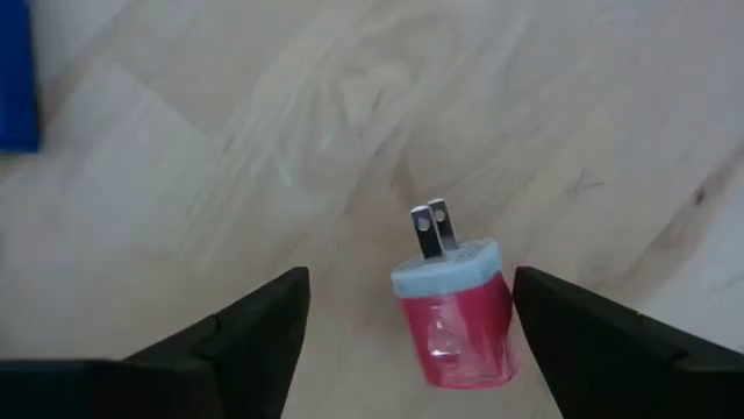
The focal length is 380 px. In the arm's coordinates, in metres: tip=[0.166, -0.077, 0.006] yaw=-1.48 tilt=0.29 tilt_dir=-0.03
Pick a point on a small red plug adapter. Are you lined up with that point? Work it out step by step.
Small red plug adapter: at (452, 324)
Where the gripper would land: (409, 279)
Offset right in the picture ≈ 0.010 m
Offset up in the picture ≈ -0.010 m
Picture right, in the arm's axes = (cos(yaw), sin(yaw)) = (cos(-1.48), sin(-1.48)) = (0.091, -0.996)
Picture up, in the arm's axes = (-sin(yaw), cos(yaw)) = (0.996, 0.091)
Move = offset right · picture right + offset up · picture up = 0.010 · (0.091, -0.996) + (-0.010) · (0.996, 0.091) = (-0.009, -0.011) m
New position = tip + move = (0.166, -0.077) + (-0.009, -0.011) = (0.157, -0.088) m
Distance to move = √((-0.009)² + (-0.011)²) = 0.014 m
Lined up (within 0.02 m)? 0.014 < 0.02, so yes
